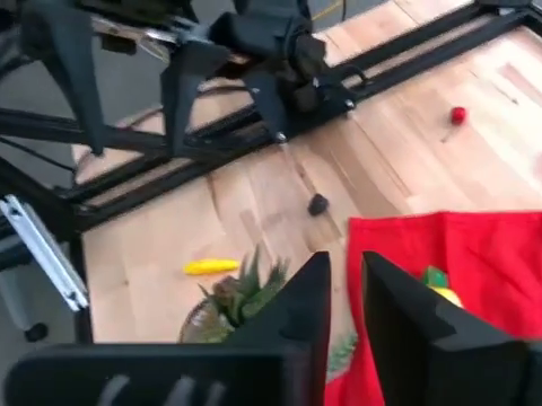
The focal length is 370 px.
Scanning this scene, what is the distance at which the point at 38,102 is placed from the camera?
7.352ft

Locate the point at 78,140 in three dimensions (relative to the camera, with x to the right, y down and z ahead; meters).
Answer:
(-0.211, -0.069, 0.430)

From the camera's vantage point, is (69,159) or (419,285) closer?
(419,285)

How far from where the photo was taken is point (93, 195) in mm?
558

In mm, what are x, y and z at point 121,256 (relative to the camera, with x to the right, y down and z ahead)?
(-194, 70, 503)

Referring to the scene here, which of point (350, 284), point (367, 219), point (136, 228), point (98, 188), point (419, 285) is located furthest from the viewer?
point (98, 188)

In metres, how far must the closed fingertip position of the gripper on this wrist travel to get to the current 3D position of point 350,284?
0.305

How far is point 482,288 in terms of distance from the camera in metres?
0.353

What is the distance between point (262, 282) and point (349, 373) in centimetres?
14.0

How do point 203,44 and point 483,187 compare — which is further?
point 483,187

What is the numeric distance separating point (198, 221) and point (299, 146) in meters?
0.174

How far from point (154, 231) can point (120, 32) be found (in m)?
0.316

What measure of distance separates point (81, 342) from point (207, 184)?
0.798ft

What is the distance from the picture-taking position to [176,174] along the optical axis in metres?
0.534

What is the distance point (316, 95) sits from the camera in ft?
1.651

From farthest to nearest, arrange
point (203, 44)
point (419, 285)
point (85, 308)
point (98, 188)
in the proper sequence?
point (98, 188)
point (85, 308)
point (203, 44)
point (419, 285)

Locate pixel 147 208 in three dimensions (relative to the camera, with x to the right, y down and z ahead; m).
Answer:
(-0.171, 0.007, 0.535)

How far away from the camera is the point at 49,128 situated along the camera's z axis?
1.341 ft

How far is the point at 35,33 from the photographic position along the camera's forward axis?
0.213m

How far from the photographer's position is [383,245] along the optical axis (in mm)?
408

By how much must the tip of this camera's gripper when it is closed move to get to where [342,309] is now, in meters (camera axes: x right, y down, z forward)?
(0.055, 0.097, 0.281)

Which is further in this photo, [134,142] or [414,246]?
[134,142]

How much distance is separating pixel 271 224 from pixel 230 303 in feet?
0.537

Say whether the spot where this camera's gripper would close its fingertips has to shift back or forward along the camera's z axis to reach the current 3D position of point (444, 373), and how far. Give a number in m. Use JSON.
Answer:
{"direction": "back", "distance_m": 0.057}

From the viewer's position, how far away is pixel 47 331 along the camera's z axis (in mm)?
1457

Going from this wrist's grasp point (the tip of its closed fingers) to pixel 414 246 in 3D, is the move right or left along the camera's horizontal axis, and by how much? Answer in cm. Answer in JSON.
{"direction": "right", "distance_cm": 13.9}

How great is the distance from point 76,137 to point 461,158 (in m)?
0.452
